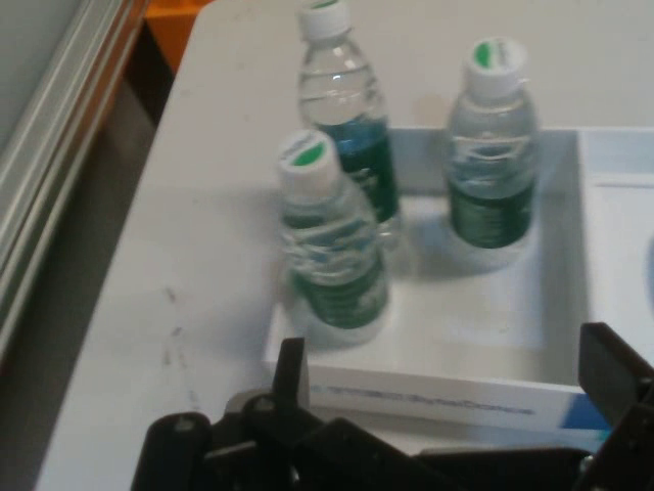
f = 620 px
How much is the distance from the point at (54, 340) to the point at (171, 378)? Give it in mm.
391 mm
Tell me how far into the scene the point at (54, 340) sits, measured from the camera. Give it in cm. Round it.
79 cm
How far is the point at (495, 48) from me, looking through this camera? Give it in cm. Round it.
34 cm
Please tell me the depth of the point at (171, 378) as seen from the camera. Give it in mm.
469 mm
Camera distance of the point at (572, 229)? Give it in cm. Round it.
44 cm
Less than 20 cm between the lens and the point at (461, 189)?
no
